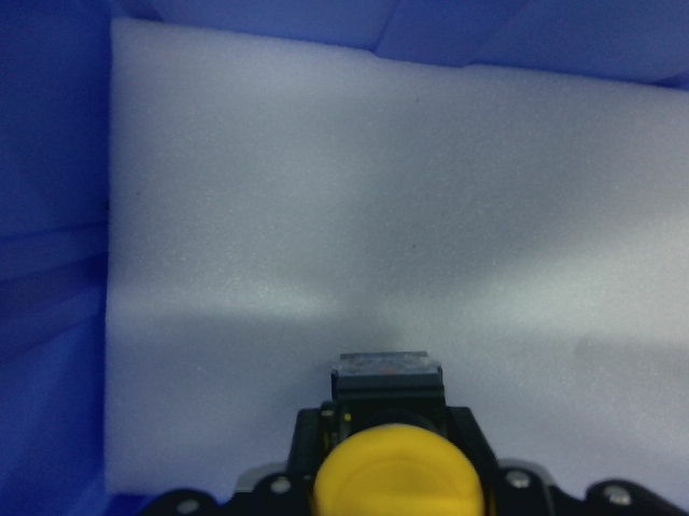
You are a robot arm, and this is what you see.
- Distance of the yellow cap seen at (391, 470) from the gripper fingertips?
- 45 mm
